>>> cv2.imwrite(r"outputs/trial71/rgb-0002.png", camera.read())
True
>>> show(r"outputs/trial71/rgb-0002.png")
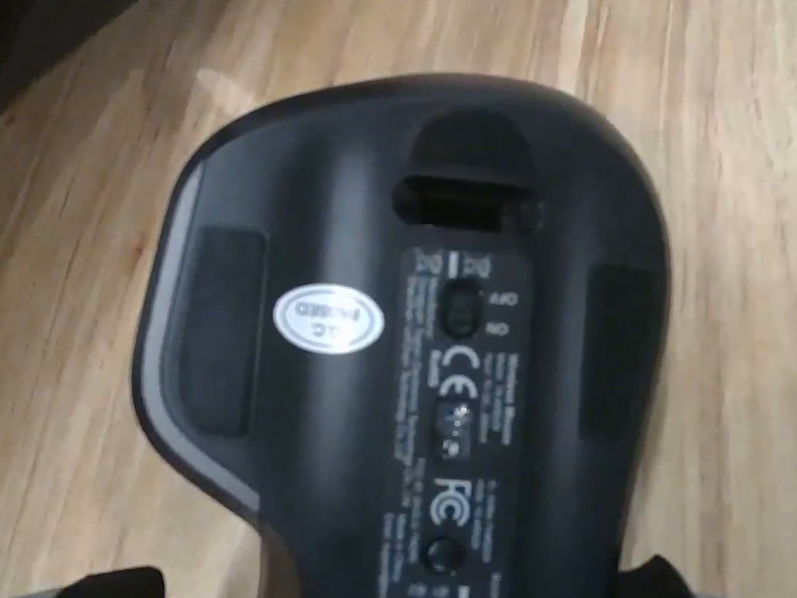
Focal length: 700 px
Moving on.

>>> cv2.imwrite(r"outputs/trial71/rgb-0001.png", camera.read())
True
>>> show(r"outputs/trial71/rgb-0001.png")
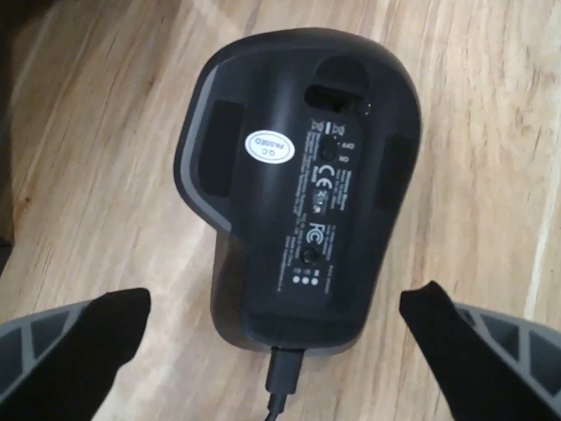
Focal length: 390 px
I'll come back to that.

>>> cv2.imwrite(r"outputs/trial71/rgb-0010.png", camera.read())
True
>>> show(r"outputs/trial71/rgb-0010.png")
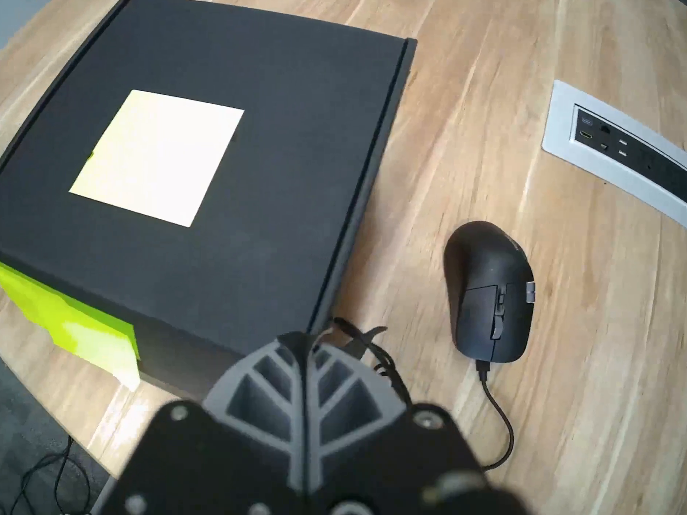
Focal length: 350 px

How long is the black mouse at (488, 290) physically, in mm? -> About 122 millimetres, I think.
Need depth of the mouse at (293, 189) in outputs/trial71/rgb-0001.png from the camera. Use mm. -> It's 128 millimetres away.
